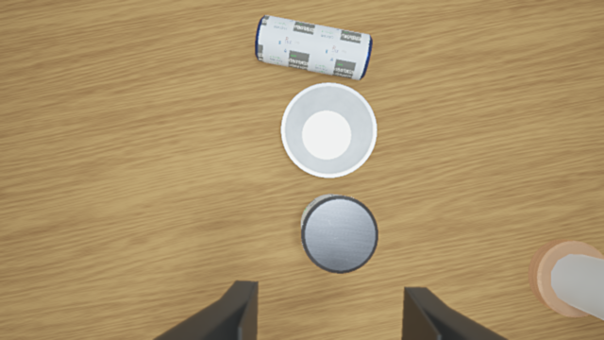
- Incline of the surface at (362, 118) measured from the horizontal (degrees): 63°
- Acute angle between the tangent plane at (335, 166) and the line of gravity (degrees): 30°
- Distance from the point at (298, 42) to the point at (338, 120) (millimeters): 106 millimetres
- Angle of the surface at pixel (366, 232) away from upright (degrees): 90°
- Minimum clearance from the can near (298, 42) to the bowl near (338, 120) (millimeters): 18 millimetres
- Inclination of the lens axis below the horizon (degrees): 87°
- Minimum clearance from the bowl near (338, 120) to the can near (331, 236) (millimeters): 20 millimetres
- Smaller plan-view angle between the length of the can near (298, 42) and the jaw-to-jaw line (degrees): 9°
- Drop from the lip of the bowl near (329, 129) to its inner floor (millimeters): 38 millimetres
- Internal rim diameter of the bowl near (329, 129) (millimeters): 102 millimetres
